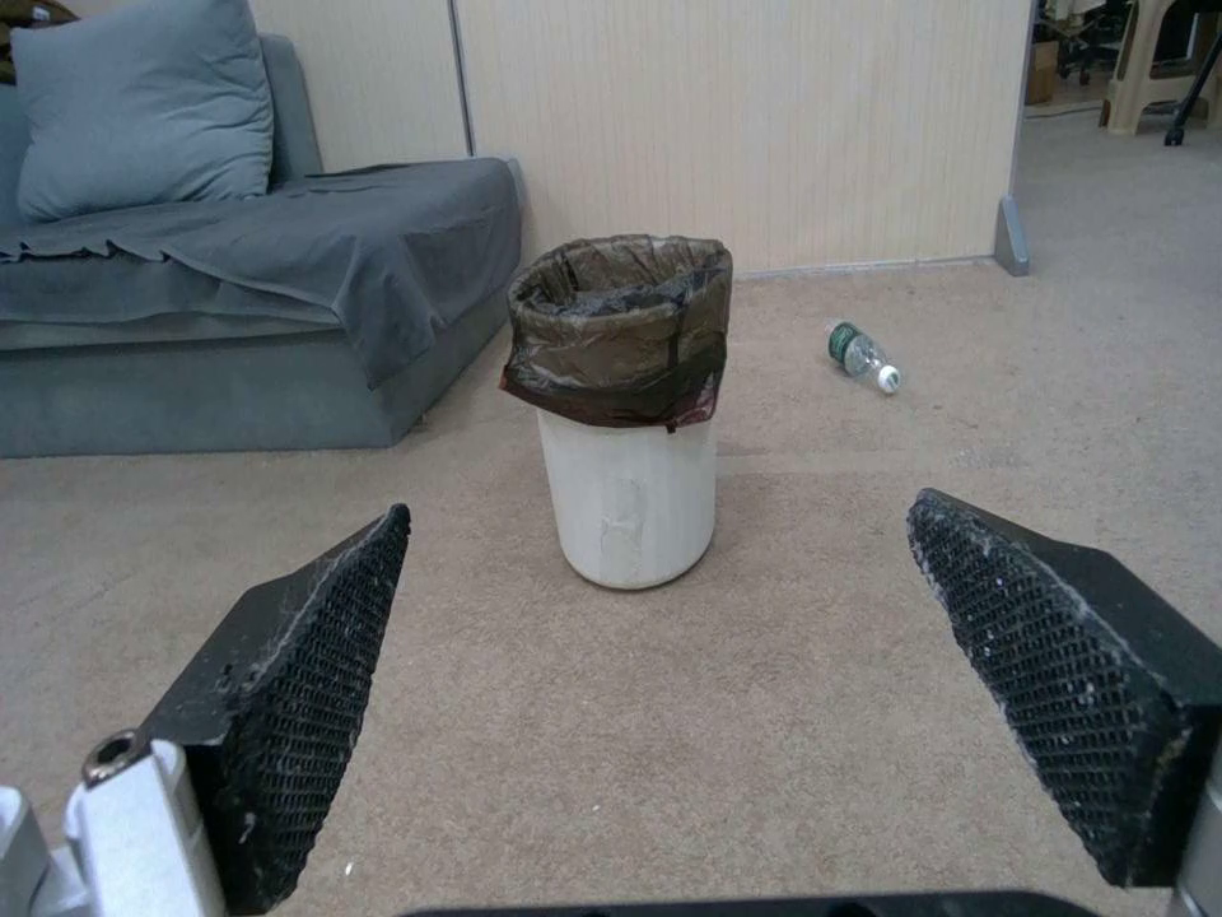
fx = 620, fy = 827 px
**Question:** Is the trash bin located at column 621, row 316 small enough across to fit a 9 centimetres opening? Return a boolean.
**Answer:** False

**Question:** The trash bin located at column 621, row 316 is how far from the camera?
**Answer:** ~56.3 centimetres.

